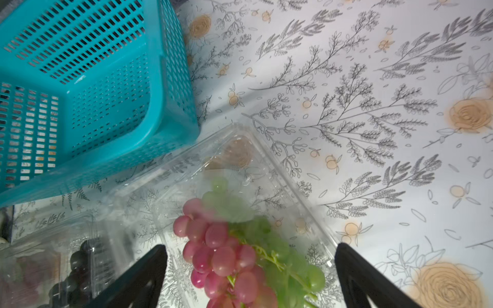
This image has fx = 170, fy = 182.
To center on the basket at pixel (106, 79), the arm must translate left.
Along the tool axis, the basket at pixel (106, 79) sits beyond the tool tip by 27.9 cm.
In the camera picture, the vertical way to aim at the basket at pixel (106, 79) is up.
